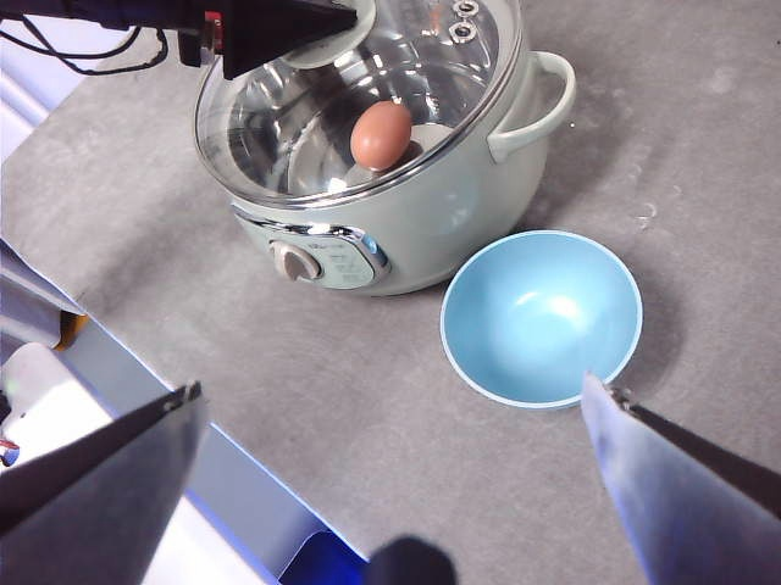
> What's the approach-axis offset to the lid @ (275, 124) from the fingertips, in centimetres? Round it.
Close to 36 cm.
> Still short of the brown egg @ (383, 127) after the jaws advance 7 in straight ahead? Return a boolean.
true
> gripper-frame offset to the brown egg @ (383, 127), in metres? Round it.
It's 0.01 m left, 0.04 m up and 0.32 m forward in the gripper's frame.
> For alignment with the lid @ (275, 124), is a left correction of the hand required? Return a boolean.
true
